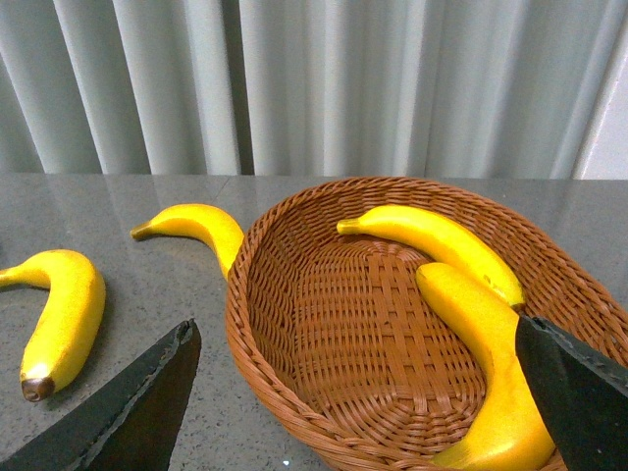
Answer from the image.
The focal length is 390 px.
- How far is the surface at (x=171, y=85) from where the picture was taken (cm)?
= 60.0
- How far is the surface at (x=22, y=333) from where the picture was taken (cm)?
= 32.5
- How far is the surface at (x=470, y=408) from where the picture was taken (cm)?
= 25.0
